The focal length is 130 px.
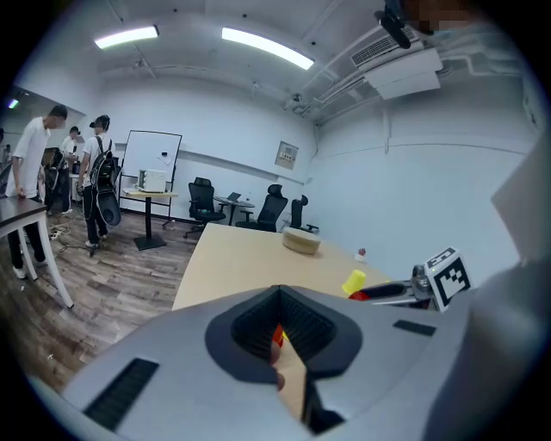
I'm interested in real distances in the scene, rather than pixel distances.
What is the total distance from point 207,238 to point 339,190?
7.240ft

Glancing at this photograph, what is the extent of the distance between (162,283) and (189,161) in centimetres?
230.5

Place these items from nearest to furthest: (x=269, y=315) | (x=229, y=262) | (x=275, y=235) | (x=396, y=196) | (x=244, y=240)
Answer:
(x=269, y=315)
(x=229, y=262)
(x=244, y=240)
(x=275, y=235)
(x=396, y=196)

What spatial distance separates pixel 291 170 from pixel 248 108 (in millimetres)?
1656

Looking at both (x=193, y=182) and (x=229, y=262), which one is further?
(x=193, y=182)

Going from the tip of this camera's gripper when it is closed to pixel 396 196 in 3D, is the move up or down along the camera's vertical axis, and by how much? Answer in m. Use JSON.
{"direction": "up", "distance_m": 0.358}

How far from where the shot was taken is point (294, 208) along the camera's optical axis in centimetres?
212.2

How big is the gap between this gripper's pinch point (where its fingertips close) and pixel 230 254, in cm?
41.3

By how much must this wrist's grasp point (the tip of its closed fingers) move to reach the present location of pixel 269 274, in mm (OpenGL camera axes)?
(-31, -124, -308)

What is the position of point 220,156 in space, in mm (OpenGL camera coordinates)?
(-1099, 1306, -2319)

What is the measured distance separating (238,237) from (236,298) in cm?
60.4

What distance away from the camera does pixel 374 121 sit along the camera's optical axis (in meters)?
1.460

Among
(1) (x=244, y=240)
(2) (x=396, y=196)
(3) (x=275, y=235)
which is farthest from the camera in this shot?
(2) (x=396, y=196)

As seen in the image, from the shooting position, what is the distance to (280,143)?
2609 millimetres

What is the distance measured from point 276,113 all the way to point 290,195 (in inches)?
75.32

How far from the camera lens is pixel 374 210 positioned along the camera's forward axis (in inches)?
59.57

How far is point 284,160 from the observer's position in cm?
275.2

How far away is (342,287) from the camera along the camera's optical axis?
0.426 meters

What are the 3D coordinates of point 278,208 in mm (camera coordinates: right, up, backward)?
(40, 202, -2028)

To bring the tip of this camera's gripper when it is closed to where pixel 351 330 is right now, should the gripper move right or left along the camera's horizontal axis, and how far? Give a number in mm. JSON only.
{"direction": "right", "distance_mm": 33}

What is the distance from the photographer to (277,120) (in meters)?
2.430

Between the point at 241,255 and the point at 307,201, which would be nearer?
the point at 241,255

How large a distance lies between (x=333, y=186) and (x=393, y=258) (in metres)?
1.559

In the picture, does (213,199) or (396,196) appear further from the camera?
(213,199)

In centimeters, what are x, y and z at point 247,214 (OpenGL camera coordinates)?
(-48.2, 11.5, -216.7)

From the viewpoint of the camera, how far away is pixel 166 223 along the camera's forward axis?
6.600 feet

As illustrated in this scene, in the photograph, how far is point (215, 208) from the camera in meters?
2.514
